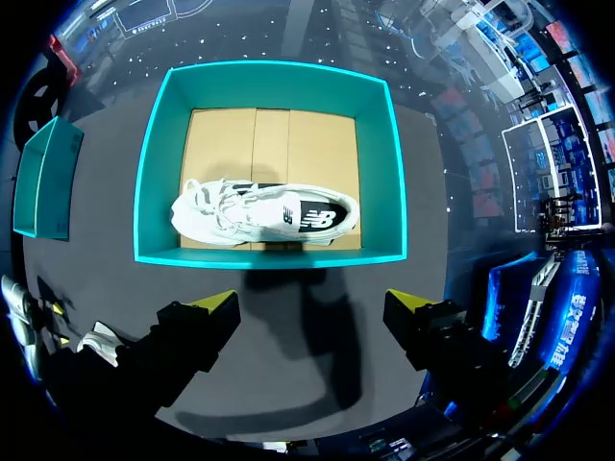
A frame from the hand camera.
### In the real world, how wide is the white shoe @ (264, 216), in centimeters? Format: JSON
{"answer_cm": 7.7}

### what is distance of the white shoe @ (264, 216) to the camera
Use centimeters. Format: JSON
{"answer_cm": 26.7}

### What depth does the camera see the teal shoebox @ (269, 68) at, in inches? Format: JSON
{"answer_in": 9.8}

